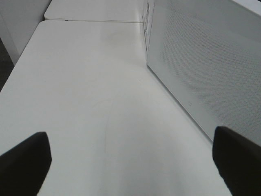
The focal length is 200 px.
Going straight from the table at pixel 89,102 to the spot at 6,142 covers 17.4 centimeters.
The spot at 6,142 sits 38.1 centimeters from the camera.
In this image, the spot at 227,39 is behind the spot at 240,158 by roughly 19.2 centimeters.
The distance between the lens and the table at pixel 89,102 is 45.5 centimeters.
